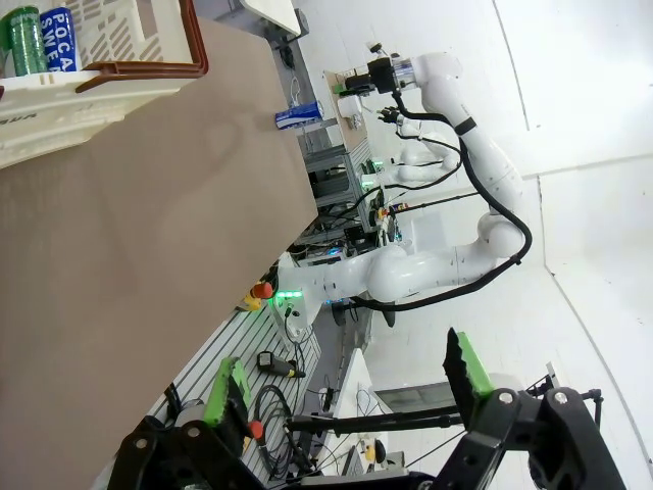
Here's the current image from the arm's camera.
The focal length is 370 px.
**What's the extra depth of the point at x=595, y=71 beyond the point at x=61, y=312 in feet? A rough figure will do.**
8 ft

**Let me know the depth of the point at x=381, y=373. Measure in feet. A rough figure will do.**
12 ft

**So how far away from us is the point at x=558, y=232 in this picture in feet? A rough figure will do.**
13 ft

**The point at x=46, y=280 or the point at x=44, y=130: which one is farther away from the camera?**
the point at x=46, y=280

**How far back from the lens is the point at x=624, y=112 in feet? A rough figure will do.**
9 ft

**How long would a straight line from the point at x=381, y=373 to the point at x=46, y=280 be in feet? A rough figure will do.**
12 ft

